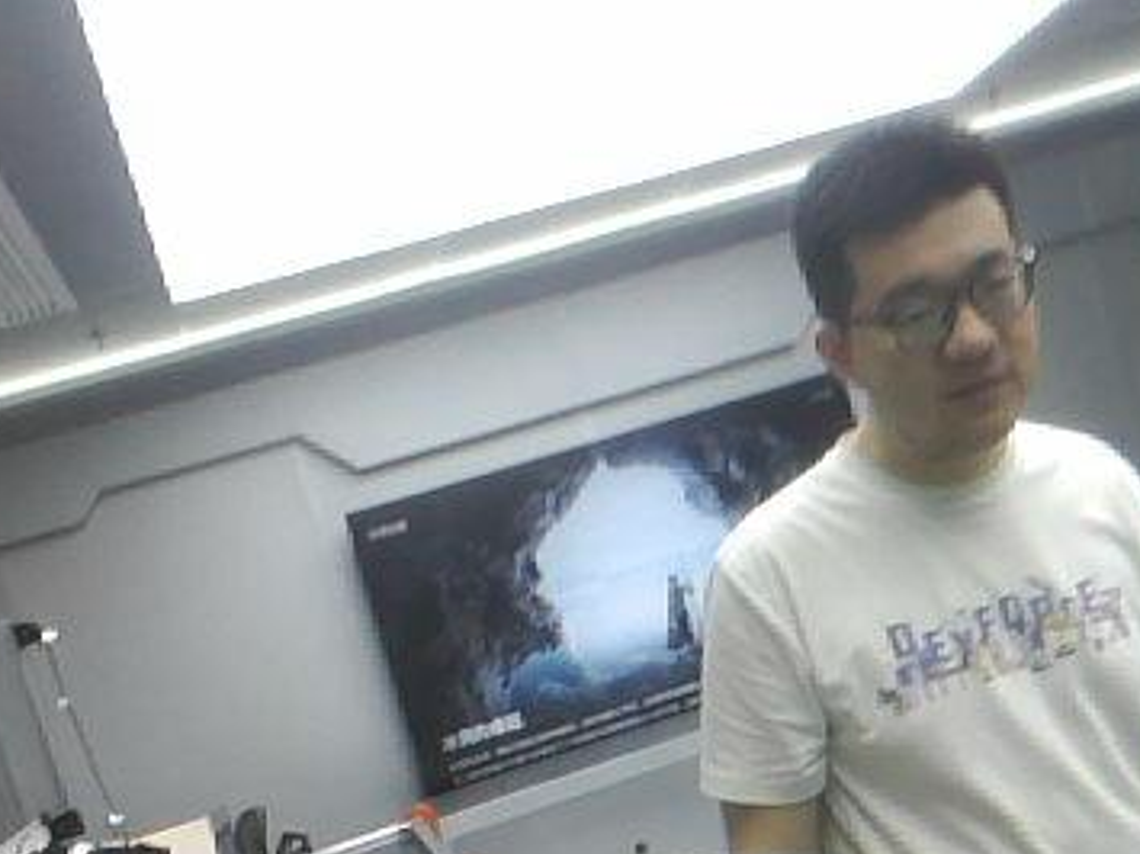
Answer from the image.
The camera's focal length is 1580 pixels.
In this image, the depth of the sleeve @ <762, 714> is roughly 1134 mm.
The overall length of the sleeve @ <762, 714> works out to 152 mm.
